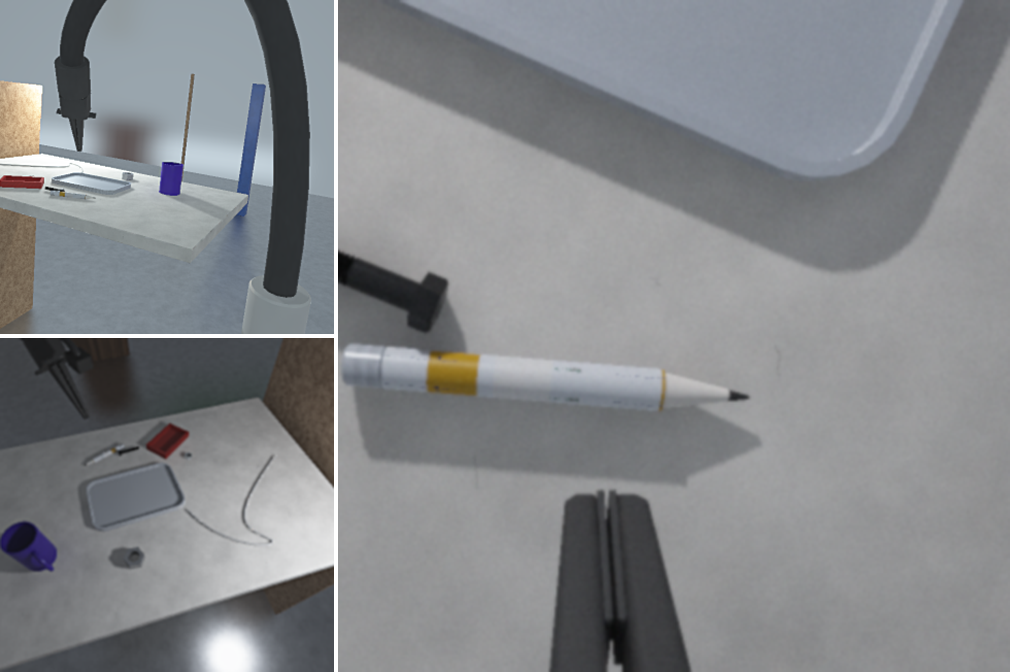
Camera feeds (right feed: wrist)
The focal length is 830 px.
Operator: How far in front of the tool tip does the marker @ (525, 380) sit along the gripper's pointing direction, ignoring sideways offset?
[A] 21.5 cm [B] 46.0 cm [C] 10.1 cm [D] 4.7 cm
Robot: [C]
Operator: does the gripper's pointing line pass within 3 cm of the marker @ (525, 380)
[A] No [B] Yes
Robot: [A]
